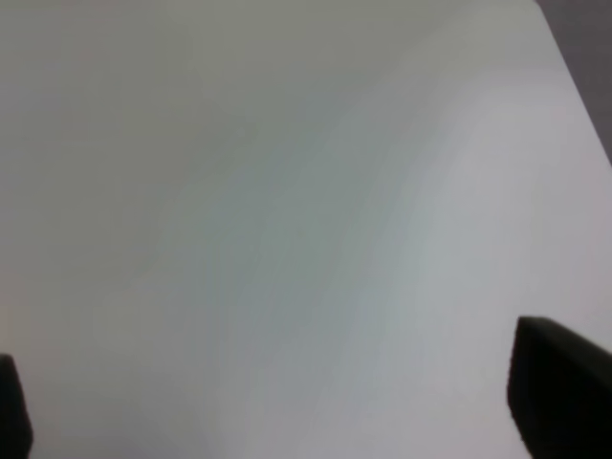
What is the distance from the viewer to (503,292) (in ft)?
1.42

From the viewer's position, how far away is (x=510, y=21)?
614 millimetres

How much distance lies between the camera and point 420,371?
392 mm

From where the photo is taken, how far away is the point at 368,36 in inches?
22.90

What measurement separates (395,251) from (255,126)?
16.5 cm

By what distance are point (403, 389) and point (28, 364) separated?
0.24 metres

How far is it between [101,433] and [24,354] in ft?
0.24

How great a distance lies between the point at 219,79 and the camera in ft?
1.74

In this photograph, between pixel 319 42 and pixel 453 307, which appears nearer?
pixel 453 307

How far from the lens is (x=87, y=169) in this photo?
1.509ft

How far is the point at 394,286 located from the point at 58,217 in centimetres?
25.1

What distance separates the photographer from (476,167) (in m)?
0.50

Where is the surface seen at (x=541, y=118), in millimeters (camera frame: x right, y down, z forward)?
(209, -112, 538)

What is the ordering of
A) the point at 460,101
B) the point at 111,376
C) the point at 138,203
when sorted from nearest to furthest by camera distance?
the point at 111,376 < the point at 138,203 < the point at 460,101

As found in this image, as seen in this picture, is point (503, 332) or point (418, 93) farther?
point (418, 93)

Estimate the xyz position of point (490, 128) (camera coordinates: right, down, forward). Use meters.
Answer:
(0.159, -0.101, 0.526)

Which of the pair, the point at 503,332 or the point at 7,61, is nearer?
the point at 503,332

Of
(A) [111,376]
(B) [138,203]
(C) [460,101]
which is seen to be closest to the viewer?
(A) [111,376]

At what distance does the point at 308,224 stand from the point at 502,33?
317 mm

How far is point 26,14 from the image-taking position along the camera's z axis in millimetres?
542

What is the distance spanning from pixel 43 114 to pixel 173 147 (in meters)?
0.11

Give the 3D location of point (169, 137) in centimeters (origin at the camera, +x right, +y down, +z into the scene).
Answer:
(-11.8, -8.6, 48.7)

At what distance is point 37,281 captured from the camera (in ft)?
1.33
